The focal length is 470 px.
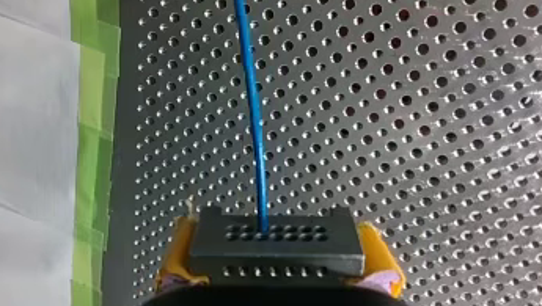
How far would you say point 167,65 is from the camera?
16.59 inches

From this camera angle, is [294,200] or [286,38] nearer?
[286,38]

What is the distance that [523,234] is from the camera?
38.3 centimetres

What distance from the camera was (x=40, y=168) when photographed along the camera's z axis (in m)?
0.529

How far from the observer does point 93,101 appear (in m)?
0.462

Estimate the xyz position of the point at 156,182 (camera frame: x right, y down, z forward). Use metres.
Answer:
(-0.116, 0.030, 0.479)

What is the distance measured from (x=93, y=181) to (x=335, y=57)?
29.3 centimetres

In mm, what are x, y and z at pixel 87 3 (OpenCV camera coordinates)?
(-162, -131, 422)

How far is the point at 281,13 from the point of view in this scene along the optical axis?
0.371 m

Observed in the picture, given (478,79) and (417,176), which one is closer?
(478,79)

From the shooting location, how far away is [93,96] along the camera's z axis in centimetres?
46.0

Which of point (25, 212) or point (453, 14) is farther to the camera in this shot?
point (25, 212)

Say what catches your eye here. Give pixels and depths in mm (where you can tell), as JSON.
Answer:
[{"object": "blue cable", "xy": [250, 99]}, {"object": "table", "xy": [446, 123], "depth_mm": 365}]

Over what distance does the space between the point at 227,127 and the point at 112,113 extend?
0.394 ft

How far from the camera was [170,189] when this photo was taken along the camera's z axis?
0.476 m

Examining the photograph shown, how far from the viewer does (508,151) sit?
363mm

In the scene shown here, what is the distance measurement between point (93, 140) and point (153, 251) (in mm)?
137
